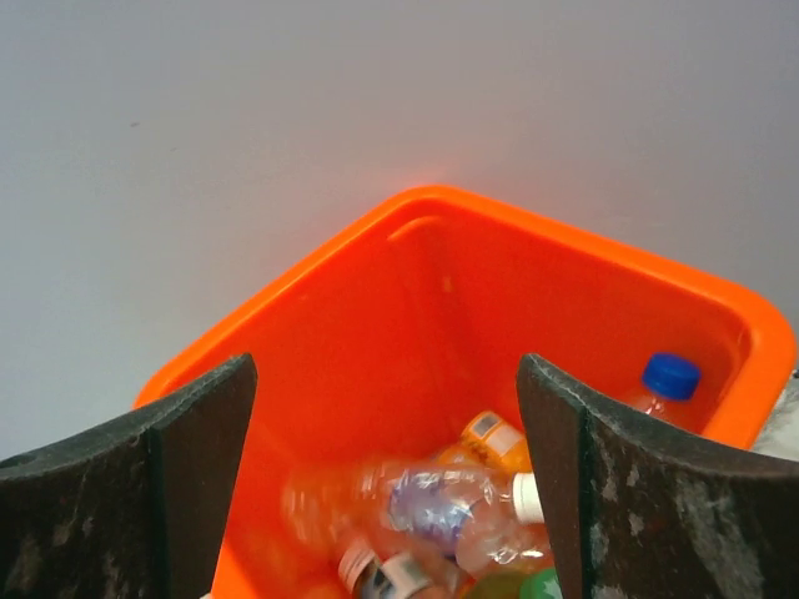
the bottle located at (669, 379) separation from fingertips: 0.22 meters
